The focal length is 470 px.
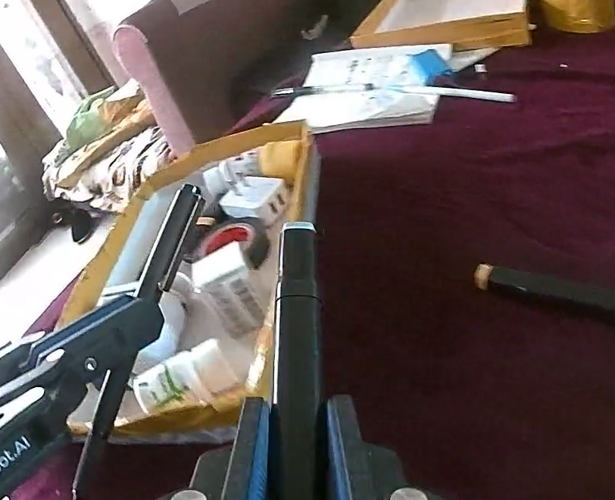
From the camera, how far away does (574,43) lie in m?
0.455

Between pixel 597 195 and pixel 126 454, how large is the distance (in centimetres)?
35.9

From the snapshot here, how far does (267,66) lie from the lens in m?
1.544

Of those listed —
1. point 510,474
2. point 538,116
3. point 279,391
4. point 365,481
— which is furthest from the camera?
point 538,116

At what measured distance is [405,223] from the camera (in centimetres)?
32.9

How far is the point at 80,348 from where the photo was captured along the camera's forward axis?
6.24 inches

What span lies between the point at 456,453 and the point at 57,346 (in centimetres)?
18.0

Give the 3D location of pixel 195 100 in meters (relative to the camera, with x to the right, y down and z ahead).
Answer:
(-0.362, -0.496, 1.446)

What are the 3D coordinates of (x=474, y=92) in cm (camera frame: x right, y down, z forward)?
(16.6, -15.9, 42.5)

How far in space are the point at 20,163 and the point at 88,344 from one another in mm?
3221

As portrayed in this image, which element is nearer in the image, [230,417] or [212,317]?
[230,417]

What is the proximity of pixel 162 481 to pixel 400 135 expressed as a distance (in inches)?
13.84

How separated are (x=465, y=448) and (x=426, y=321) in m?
0.082

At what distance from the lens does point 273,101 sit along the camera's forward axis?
1.920 ft

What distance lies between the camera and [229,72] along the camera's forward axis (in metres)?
1.503

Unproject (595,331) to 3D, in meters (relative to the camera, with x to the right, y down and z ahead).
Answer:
(0.153, 0.040, 0.210)

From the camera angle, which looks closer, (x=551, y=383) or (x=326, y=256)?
(x=551, y=383)

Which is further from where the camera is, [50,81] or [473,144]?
[50,81]

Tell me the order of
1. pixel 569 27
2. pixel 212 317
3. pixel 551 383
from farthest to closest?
pixel 569 27
pixel 212 317
pixel 551 383

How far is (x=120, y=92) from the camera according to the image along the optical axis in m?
2.422

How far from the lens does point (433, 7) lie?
677 millimetres

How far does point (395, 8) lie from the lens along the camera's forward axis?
702 millimetres

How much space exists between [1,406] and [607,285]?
0.293 metres
